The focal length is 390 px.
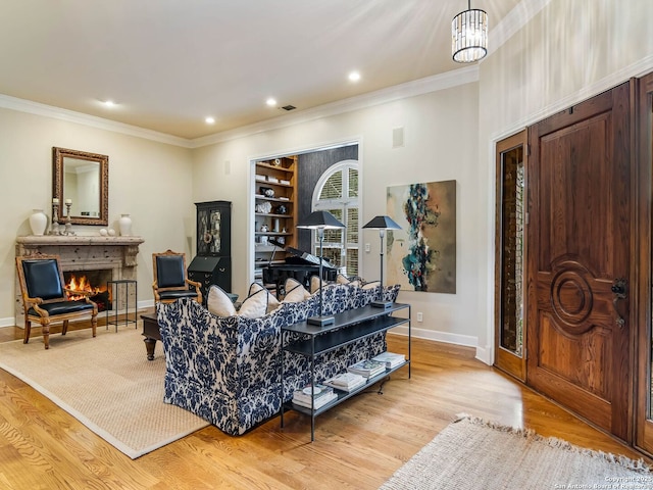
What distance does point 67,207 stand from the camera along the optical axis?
21.2 ft

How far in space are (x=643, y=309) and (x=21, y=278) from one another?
6.41 meters

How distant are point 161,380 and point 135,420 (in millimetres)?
829

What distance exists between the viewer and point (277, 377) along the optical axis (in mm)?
2818

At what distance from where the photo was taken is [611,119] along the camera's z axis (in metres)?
2.65

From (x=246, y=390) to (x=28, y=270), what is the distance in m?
4.19

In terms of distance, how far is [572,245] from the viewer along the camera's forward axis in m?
2.99

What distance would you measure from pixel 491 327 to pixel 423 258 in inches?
51.7

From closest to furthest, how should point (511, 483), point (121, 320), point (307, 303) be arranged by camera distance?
point (511, 483) < point (307, 303) < point (121, 320)

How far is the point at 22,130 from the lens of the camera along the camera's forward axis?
19.7 ft

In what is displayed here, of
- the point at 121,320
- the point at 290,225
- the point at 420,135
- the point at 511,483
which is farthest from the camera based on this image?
the point at 290,225

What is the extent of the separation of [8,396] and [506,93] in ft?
17.5

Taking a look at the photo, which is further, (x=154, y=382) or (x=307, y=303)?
(x=154, y=382)

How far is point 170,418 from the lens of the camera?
2861 millimetres

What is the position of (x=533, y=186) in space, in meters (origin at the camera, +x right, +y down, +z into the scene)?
(1.85, -0.52, 3.46)

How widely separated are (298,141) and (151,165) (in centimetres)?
319

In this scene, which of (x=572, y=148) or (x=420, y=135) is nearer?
(x=572, y=148)

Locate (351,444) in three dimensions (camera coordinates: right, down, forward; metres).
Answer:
(0.16, 1.30, 2.52)

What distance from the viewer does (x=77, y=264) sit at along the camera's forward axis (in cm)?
643

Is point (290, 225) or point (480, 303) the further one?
point (290, 225)

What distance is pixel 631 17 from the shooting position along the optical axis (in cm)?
247

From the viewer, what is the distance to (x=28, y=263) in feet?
16.7

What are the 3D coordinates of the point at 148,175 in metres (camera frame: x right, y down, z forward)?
(-3.50, -1.37, 7.61)
